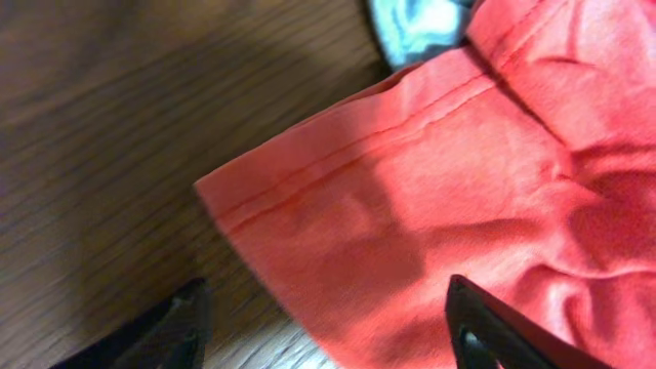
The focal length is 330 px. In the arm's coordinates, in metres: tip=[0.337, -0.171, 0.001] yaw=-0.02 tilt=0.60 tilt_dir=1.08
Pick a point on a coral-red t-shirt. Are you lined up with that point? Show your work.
Coral-red t-shirt: at (441, 205)
Going straight down, the gripper lands at: (313, 295)
Offset right in the image ≈ 0.044 m
Offset up in the image ≈ 0.029 m
Image right, in the arm's axes = (cos(yaw), sin(yaw)) = (cos(-0.02), sin(-0.02)) = (1.000, -0.020)
Image up, in the arm's axes = (-sin(yaw), cos(yaw)) = (0.020, 1.000)
Move = offset right * image right + offset up * image up = 0.044 * (1.000, -0.020) + 0.029 * (0.020, 1.000) = (0.045, 0.028) m
Goal = tip + move = (0.337, -0.171) + (0.045, 0.028) = (0.382, -0.143) m
Distance to move = sqrt(0.045^2 + 0.028^2) = 0.053 m
Lined up (within 0.02 m)? 0.053 >= 0.02, so no
